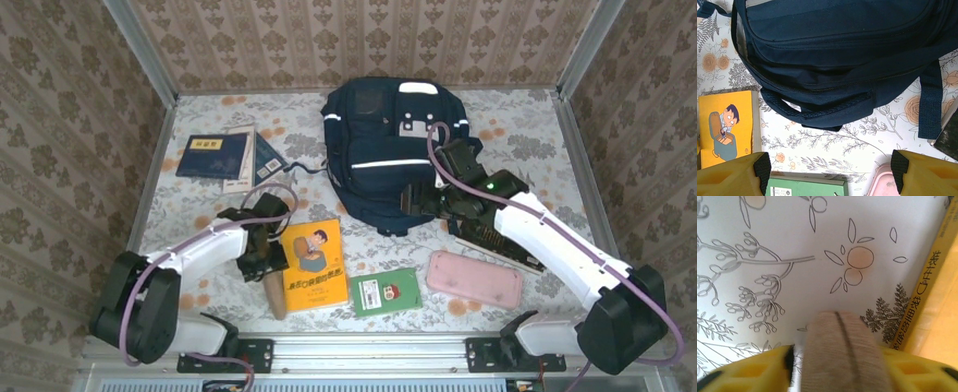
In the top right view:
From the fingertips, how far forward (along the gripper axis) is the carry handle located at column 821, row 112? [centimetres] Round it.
Something like 9 centimeters.

